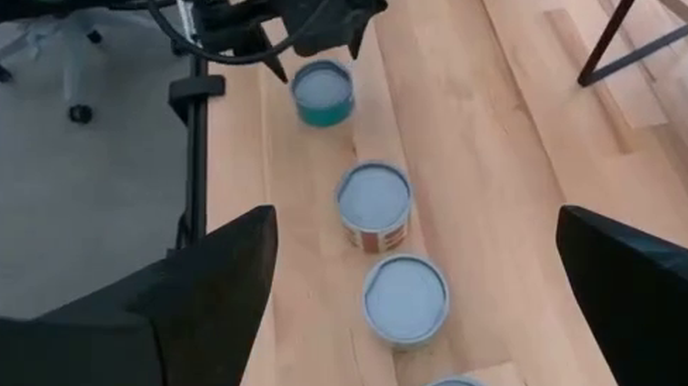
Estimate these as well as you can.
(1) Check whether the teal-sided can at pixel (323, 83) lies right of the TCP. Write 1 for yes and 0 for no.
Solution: 0
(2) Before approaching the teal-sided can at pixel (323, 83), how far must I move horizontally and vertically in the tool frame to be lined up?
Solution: Move the gripper 7.0cm left and 5.1cm down.
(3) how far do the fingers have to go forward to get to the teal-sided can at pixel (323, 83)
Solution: Still 36.3cm.
